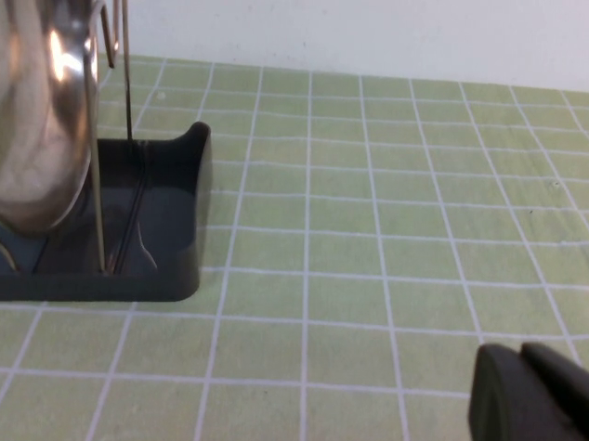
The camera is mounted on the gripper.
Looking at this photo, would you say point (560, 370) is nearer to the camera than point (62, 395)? Yes.
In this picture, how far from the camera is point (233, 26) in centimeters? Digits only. 51.8
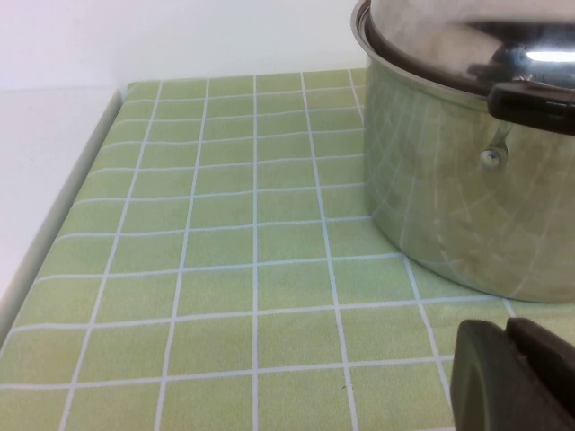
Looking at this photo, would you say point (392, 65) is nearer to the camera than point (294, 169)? Yes.
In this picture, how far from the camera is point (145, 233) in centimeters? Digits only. 40.3
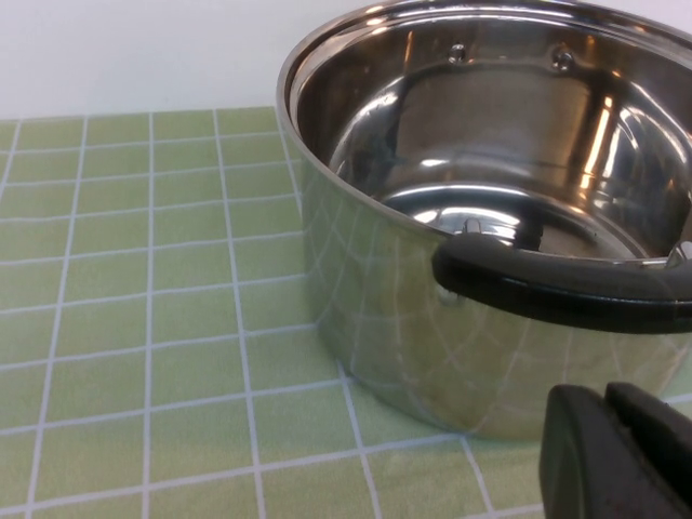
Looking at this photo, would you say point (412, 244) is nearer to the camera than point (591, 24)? Yes.
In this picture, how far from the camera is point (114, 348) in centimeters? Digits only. 36.3
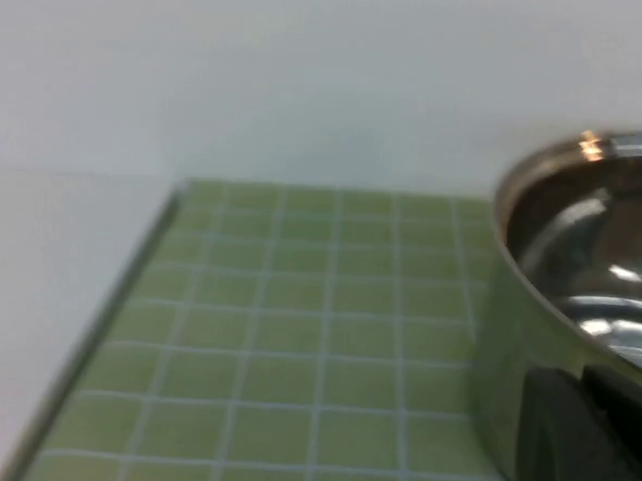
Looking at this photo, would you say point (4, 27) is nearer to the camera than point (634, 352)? No.
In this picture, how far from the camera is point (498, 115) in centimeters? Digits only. 55.2
